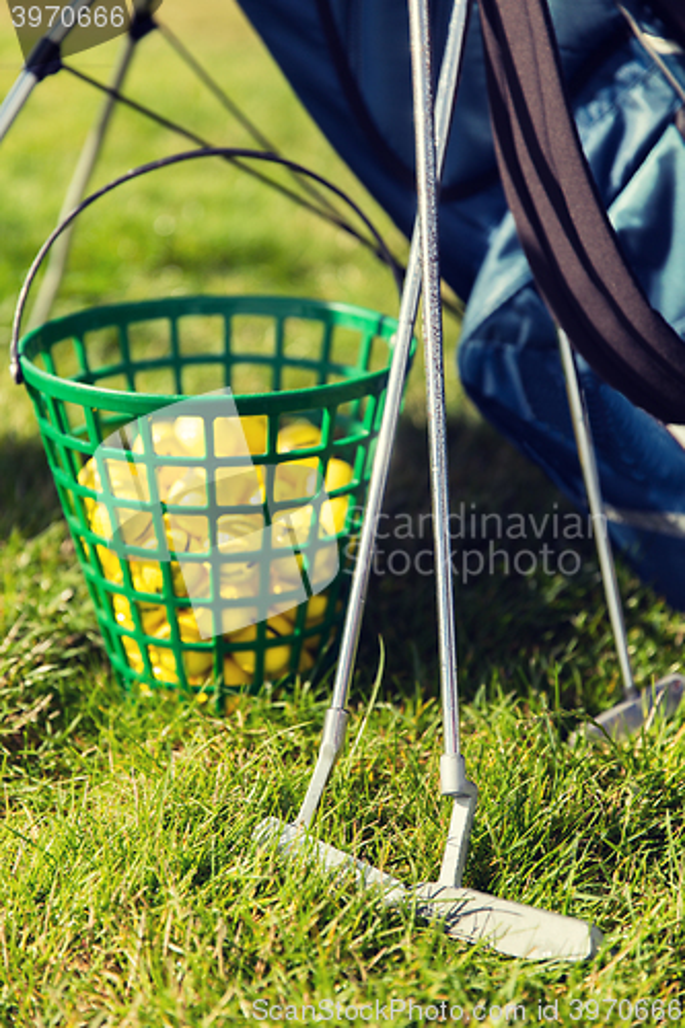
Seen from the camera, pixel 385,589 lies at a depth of 98 cm.
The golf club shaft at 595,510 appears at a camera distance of 84 cm.
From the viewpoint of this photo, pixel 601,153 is 81 cm away.
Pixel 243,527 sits 80 cm from the camera.
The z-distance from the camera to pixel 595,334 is 75 cm.
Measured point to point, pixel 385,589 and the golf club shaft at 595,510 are 21 cm apart.
